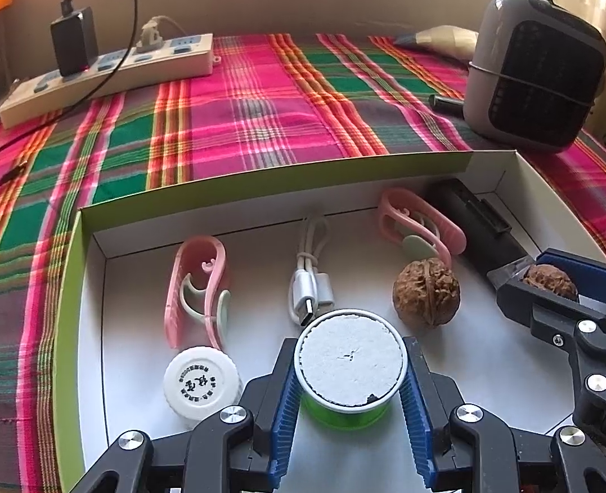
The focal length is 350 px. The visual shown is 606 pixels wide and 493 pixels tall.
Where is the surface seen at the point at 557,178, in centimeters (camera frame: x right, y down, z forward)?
(21.2, -6.0, 23.0)

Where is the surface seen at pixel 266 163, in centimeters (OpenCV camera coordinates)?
(-2.3, -5.1, 20.8)

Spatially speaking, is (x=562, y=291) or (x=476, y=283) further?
(x=476, y=283)

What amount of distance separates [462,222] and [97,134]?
27.2 cm

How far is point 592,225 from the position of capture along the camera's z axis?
0.196m

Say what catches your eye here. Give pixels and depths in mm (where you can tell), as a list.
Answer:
- USB cable (310,279)
- green spool (348,372): 96 mm
- white cap (203,386): 103 mm
- plaid cloth (248,113): 247 mm
- white box (507,169): 187 mm

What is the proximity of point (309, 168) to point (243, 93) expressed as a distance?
16.5cm

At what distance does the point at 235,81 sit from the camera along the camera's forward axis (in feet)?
0.962

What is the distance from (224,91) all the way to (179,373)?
0.810 ft

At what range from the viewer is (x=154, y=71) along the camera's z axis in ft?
0.934

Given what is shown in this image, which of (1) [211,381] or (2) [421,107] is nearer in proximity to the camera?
(1) [211,381]

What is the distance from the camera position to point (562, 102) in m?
0.203

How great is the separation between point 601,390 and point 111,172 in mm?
269

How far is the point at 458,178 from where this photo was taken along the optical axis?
18.2 centimetres

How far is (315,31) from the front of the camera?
1.526 feet

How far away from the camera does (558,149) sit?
0.237m

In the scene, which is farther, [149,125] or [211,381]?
[149,125]

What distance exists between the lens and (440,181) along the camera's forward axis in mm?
175
